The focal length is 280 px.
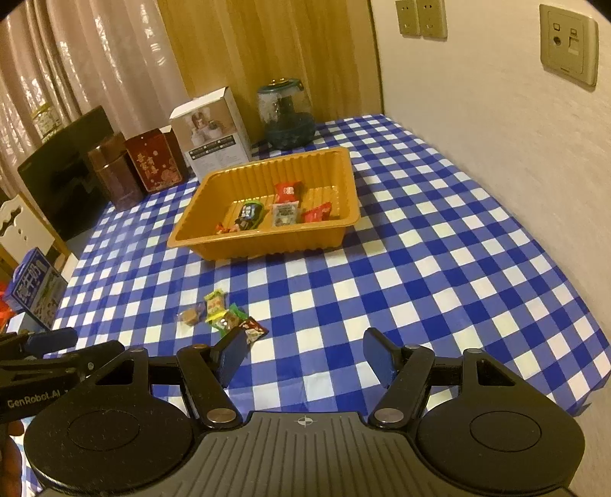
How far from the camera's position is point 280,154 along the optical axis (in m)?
0.644

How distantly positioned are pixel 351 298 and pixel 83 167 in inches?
37.42

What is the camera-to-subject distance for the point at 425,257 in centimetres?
35.0

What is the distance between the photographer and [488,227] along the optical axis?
36.0 centimetres

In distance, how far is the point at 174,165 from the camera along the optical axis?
0.617m

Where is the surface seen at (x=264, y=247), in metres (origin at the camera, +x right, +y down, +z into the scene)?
(-0.057, -0.024, 0.398)

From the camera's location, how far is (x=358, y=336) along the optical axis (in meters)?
0.297

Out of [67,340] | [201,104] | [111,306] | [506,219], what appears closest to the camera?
[67,340]

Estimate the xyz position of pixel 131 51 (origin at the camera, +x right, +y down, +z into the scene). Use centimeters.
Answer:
(-92.2, -112.7, 97.7)

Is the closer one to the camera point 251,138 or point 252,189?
point 252,189

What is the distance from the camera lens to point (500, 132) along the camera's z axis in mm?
329

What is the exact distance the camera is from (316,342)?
30.3cm

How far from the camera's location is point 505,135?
1.047ft

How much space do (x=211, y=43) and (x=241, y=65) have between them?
0.100 m

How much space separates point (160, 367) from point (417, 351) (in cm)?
8.4

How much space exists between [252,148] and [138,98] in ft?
3.615

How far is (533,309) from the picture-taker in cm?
25.7

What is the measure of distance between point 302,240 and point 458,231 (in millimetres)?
226

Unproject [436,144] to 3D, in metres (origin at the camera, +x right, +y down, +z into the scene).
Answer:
(0.282, -0.258, 0.531)

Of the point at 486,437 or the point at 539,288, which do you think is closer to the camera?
the point at 486,437

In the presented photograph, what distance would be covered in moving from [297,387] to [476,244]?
0.974 ft

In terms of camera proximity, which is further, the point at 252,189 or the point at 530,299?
the point at 252,189

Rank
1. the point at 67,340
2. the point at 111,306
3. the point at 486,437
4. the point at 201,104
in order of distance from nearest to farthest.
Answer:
the point at 486,437, the point at 67,340, the point at 111,306, the point at 201,104
